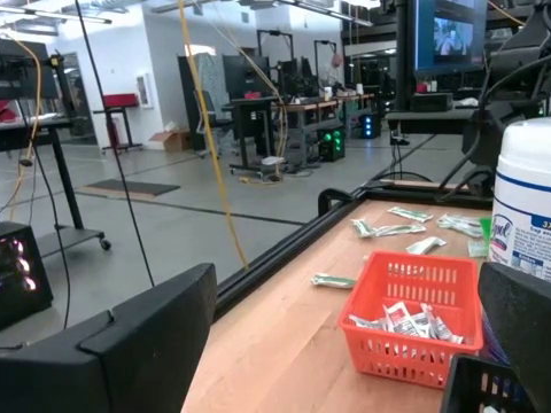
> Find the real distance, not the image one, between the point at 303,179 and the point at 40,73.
I get 226.1 cm.
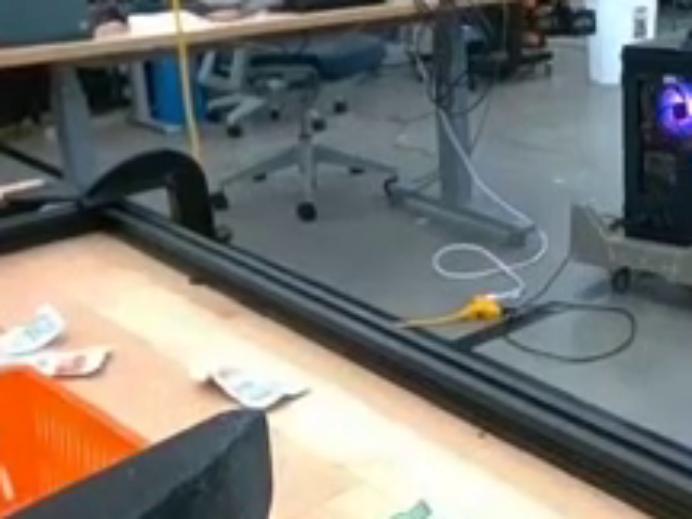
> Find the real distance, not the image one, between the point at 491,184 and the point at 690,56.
I get 106.6 cm.
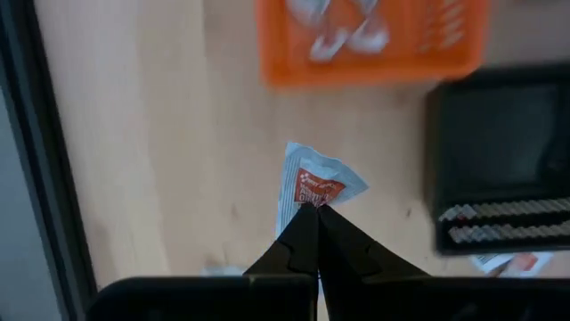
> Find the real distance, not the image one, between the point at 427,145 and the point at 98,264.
I get 28.3 cm.
